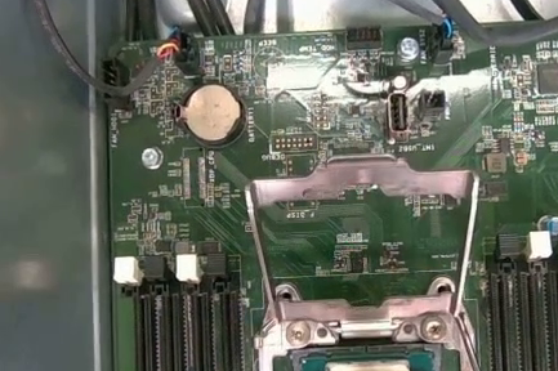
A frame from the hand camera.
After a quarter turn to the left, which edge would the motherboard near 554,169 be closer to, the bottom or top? top
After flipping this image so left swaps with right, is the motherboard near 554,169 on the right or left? left
